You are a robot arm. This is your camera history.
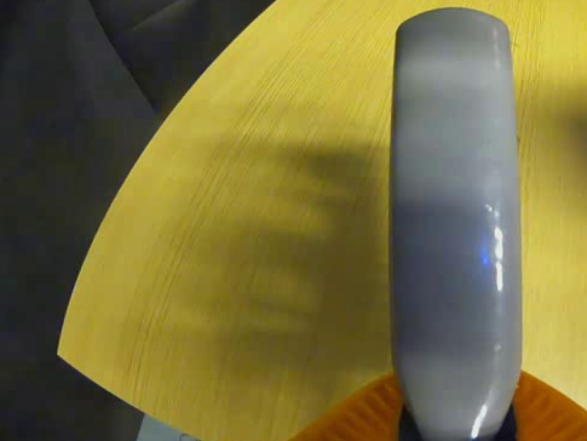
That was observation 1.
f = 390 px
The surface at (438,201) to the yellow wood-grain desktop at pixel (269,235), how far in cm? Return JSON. {"value_cm": 16.4}
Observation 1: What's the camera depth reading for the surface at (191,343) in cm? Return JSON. {"value_cm": 23.6}
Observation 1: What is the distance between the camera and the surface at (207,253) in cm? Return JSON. {"value_cm": 26.1}
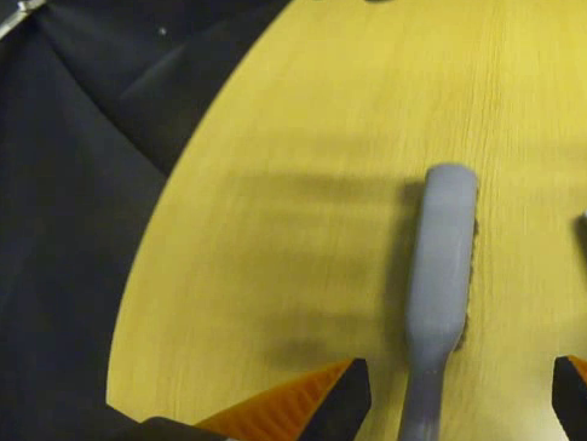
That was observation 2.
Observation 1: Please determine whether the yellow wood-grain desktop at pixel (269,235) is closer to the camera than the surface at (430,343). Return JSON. {"value": false}
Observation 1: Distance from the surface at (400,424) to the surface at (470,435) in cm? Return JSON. {"value_cm": 2.1}
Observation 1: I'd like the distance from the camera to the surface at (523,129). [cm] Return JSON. {"value_cm": 24.9}
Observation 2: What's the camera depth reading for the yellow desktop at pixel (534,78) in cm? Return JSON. {"value_cm": 31.1}
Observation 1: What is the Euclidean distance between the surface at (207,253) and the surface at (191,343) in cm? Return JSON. {"value_cm": 6.7}
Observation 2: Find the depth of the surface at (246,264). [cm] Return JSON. {"value_cm": 31.6}
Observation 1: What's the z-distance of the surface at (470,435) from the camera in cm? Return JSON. {"value_cm": 9.0}
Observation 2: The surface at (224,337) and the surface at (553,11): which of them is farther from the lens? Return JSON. {"value": "surface at (553,11)"}
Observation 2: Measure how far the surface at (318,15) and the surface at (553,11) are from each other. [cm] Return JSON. {"value_cm": 33.0}
